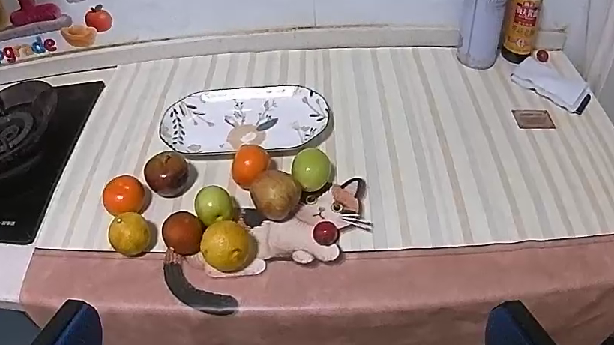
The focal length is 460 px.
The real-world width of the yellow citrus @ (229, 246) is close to 2.7 in.
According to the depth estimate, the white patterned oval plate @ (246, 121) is 30.1 in from the camera.
